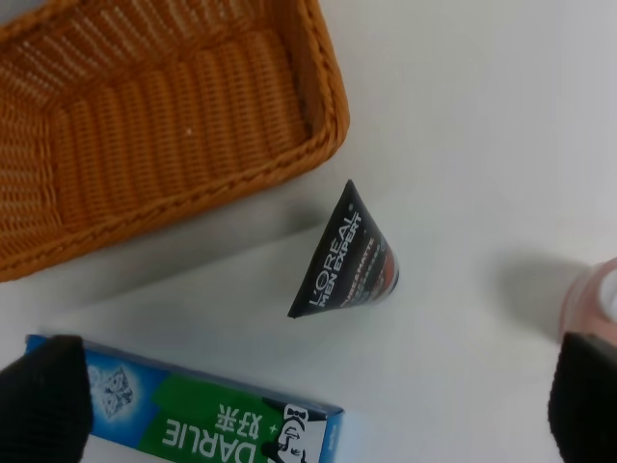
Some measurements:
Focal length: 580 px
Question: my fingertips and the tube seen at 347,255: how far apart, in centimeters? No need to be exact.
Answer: 20 centimeters

